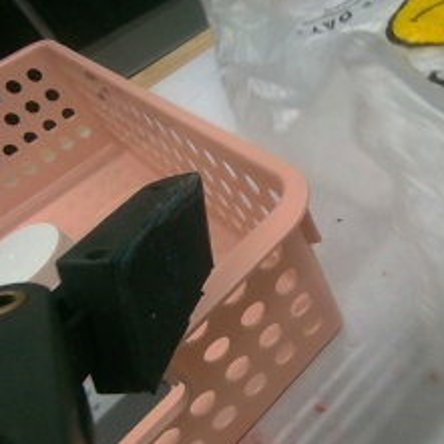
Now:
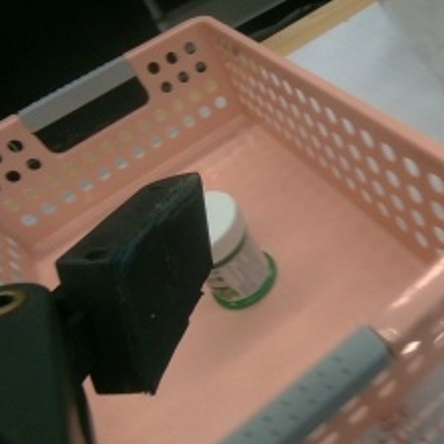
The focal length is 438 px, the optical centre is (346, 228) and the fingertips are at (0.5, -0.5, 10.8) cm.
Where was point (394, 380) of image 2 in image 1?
[231, 405]
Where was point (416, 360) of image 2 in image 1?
[256, 378]
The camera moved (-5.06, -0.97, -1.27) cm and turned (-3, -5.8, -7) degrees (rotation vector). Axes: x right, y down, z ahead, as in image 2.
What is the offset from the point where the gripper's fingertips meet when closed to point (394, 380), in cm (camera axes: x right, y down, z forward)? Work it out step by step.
Match in image 1: (231, 405)
Lens distortion: small
Corrected for the turn = (231, 405) rotated by (3, 5.8, 7) degrees = (261, 363)
Disparity in x = 261 - 394 = -133 px
Pixels from centre = 261 - 346 = -85 px
Depth = (focal length * move right - pixels from centre * move ahead) / disparity = (438 * (-5.06) - (-85) * (-1.27)) / (-133) = (-2216.28 - 107.95) / (-133) = -2324.23 / (-133) = 17.5 cm
Right of the camera = (x - centre x) * depth / focal length = (394 - 346) * 17.5 / 438 = 1.9 cm
Down from the camera = (y - centre y) * depth / focal length = (380 - 228) * 17.5 / 438 = 6.1 cm
Offset = (right, down, depth) - fingertips = (1.9, 6.1, 17.5) - (0.5, -0.5, 10.8) = (1.4, 6.6, 6.7) cm
Would closing now pinch that exact spot? no
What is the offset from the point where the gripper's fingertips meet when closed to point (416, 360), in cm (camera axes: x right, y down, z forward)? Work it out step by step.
Match in image 1: (256, 378)
Lens distortion: small
Corrected for the turn = (256, 378) rotated by (3, 5.8, 7) degrees = (287, 342)
Disparity in x = 287 - 416 = -129 px
Pixels from centre = 287 - 346 = -59 px
Depth = (focal length * move right - pixels from centre * move ahead) / disparity = (438 * (-5.06) - (-59) * (-1.27)) / (-129) = (-2216.28 - 74.93) / (-129) = -2291.21 / (-129) = 17.8 cm
Right of the camera = (x - centre x) * depth / focal length = (416 - 346) * 17.8 / 438 = 2.8 cm
Down from the camera = (y - centre y) * depth / focal length = (360 - 228) * 17.8 / 438 = 5.4 cm
Offset = (right, down, depth) - fingertips = (2.8, 5.4, 17.8) - (0.5, -0.5, 10.8) = (2.3, 5.9, 7.0) cm
Would closing now pinch that exact spot? no
